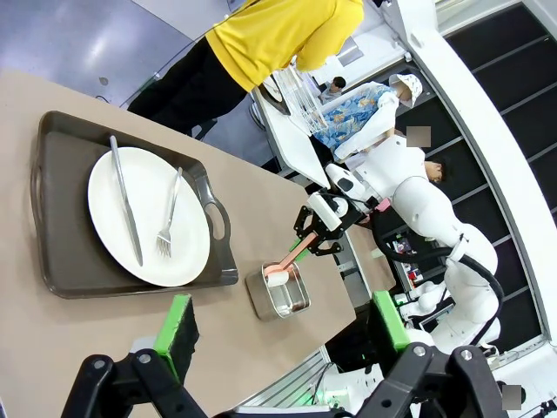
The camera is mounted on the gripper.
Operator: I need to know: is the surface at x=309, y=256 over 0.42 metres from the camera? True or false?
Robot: True
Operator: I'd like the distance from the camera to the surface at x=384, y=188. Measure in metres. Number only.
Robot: 0.60
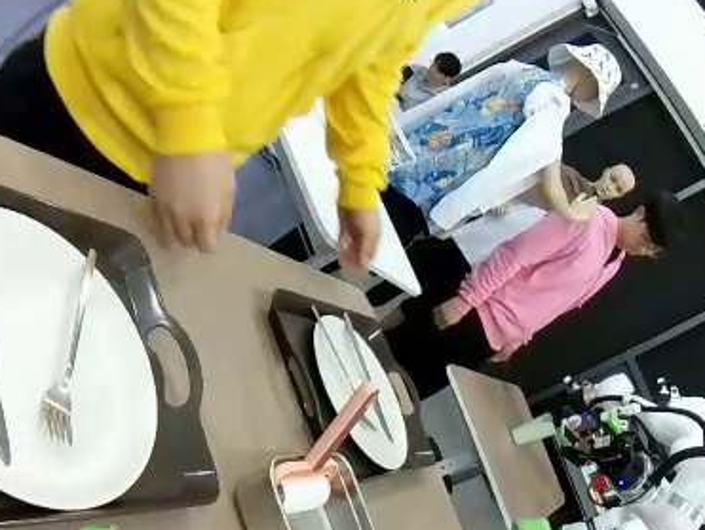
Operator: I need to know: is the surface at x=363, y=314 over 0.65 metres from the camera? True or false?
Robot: True
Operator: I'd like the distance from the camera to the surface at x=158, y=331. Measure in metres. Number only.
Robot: 0.68
